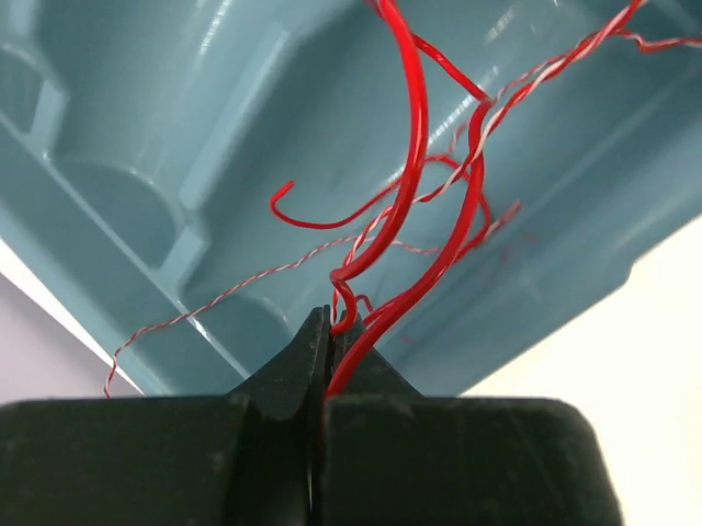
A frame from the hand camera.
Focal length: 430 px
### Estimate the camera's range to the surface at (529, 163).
7.3in

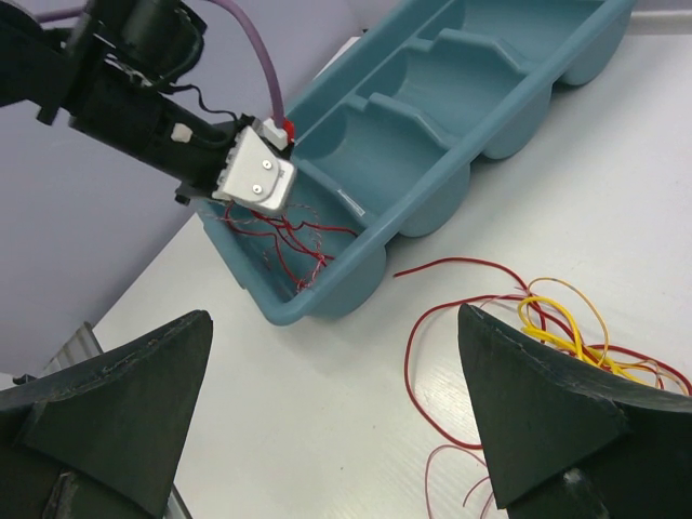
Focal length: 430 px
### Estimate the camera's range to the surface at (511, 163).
18.2in

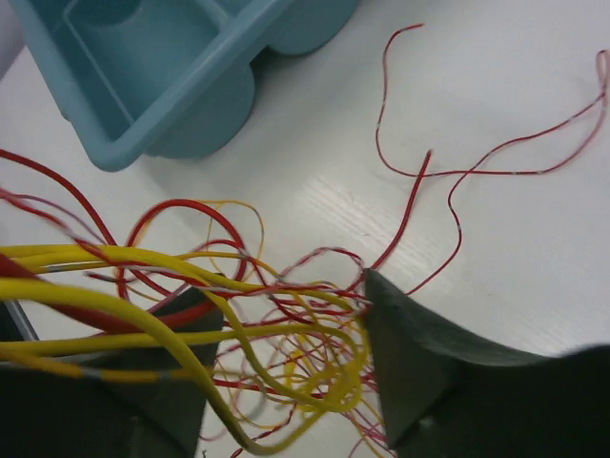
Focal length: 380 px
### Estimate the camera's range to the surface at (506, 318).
8.6in

